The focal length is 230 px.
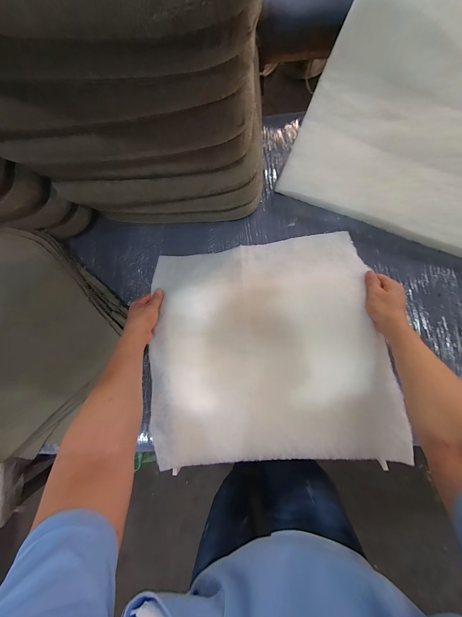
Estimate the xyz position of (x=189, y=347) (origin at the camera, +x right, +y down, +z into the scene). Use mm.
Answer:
(-96, 89, 532)

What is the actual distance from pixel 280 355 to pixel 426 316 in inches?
15.24

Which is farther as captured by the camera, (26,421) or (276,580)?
(26,421)

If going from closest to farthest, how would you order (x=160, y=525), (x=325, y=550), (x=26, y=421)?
(x=325, y=550), (x=26, y=421), (x=160, y=525)

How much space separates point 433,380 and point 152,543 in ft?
4.795

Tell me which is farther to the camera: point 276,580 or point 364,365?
point 364,365

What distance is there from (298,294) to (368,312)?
0.505 feet

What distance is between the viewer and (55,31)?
0.591 ft

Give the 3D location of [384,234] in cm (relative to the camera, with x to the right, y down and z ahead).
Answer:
(38.7, -18.7, 58.4)

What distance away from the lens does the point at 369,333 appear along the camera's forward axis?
505mm

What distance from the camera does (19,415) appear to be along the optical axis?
2.033 ft

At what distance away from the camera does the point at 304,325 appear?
51.6 centimetres

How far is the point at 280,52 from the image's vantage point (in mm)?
600

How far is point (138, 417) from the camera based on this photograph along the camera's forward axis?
1.253 feet

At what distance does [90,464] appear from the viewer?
0.294m

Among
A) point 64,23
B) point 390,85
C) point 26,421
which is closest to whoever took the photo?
point 64,23

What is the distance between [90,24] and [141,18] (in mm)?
43

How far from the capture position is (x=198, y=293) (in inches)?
21.20

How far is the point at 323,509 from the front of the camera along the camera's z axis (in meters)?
0.459

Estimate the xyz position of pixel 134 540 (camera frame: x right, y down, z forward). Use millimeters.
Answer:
(-470, 1125, 1122)

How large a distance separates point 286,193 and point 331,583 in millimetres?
699

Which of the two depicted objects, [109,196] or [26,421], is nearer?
[109,196]

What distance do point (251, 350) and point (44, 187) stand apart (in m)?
0.575
